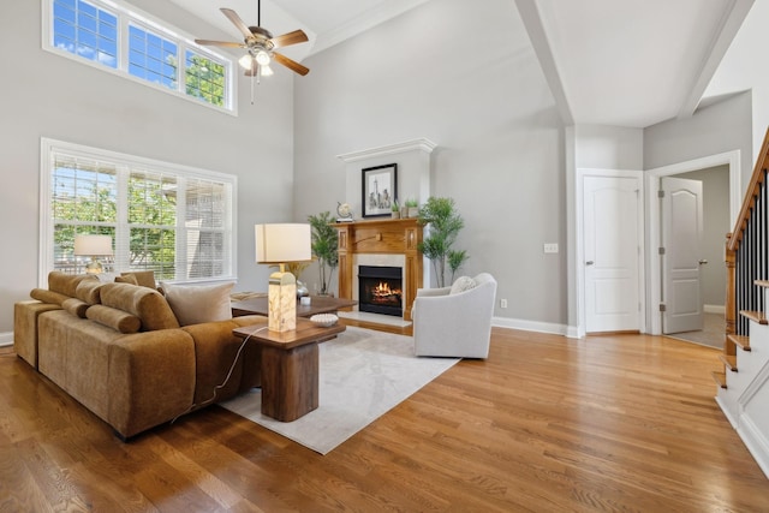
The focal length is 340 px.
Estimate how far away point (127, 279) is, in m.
3.885
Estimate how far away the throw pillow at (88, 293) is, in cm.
244.4
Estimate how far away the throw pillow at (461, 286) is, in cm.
351.2
